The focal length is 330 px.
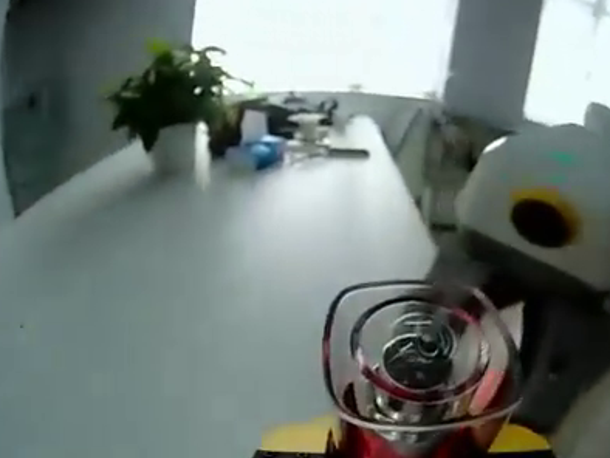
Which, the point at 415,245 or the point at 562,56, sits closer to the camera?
the point at 415,245

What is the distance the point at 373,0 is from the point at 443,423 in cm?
229.1

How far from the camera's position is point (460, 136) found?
1.762 m

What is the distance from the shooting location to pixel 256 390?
0.248m

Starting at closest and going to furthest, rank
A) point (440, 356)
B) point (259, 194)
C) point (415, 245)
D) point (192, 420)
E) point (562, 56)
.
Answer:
point (440, 356) → point (192, 420) → point (415, 245) → point (259, 194) → point (562, 56)

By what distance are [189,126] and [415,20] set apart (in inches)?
68.15

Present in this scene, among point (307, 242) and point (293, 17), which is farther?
point (293, 17)

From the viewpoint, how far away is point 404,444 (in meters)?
0.058

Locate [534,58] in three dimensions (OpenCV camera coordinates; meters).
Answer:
(1.412, -1.256, 1.603)

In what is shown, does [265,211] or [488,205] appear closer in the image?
[488,205]

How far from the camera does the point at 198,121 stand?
2.675 ft

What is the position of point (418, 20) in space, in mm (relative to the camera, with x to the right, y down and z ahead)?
(617, -1393, 1744)

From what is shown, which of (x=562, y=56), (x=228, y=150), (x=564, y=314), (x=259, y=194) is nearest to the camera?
(x=564, y=314)

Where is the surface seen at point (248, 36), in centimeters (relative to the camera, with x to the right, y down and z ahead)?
(-45.9, -129.2, 192.7)

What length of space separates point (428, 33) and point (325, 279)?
2.069 metres

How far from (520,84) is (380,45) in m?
0.973

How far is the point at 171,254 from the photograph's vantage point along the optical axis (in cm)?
45.5

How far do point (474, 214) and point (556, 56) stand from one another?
2468 millimetres

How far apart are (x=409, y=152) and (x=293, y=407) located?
6.580ft

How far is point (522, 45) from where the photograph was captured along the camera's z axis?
62.68 inches

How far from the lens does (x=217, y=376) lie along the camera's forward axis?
0.262 m

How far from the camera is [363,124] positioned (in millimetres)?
1406

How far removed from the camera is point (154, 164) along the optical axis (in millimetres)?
826
